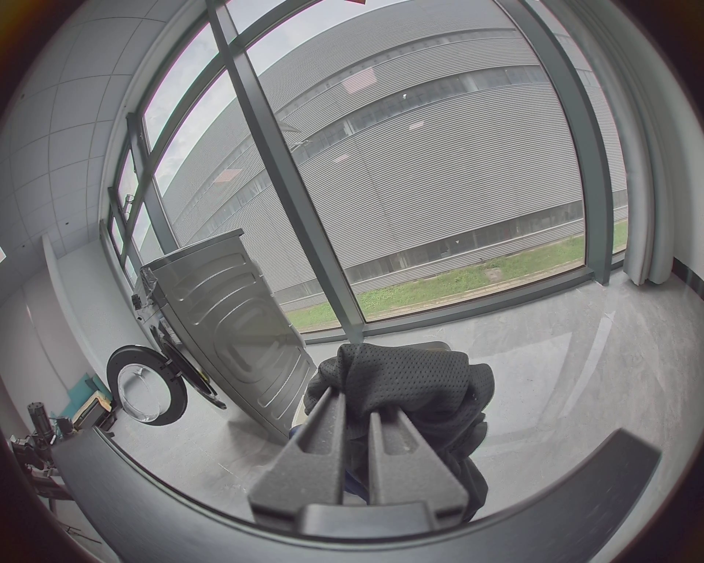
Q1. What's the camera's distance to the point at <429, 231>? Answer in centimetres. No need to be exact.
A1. About 88 cm.

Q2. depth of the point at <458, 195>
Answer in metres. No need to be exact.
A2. 0.77 m, roughly.

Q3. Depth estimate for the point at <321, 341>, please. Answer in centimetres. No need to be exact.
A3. Depth: 130 cm.

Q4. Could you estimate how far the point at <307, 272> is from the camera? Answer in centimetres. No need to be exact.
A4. I'd estimate 114 cm.

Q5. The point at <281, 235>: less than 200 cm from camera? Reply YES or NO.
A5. YES

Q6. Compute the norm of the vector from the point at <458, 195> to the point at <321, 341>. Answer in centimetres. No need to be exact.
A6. Around 121 cm.

